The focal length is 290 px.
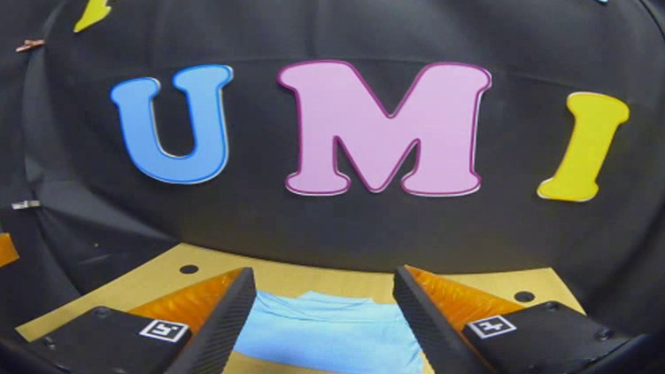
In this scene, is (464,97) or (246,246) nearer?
(464,97)

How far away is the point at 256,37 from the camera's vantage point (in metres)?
0.332

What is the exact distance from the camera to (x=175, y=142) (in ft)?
1.453

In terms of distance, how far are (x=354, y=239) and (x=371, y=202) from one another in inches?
3.31

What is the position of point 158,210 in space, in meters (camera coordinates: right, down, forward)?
(-0.359, 0.064, 0.509)

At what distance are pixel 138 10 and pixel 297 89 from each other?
0.376 m

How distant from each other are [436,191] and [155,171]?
492mm

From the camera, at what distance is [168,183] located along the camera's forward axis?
18.50 inches

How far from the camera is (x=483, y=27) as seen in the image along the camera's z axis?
269mm

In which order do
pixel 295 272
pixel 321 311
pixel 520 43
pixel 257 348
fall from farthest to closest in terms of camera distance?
1. pixel 295 272
2. pixel 321 311
3. pixel 257 348
4. pixel 520 43

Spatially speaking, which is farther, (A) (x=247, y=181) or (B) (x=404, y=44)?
(A) (x=247, y=181)

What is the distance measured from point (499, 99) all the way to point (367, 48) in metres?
0.190

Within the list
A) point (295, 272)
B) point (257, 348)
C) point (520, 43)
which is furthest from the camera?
point (295, 272)

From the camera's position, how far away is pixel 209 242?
541 mm

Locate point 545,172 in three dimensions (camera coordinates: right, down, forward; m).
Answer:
(0.324, -0.015, 0.341)

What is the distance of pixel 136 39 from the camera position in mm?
357

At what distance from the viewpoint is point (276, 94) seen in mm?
366

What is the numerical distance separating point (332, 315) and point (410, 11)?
1.699 feet

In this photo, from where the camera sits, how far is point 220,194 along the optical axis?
46.3 centimetres

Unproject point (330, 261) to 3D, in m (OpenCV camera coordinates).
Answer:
(-0.002, 0.154, 0.497)

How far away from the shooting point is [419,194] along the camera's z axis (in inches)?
15.58

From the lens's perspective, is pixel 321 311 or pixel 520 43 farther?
pixel 321 311

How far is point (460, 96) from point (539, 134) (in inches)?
5.46
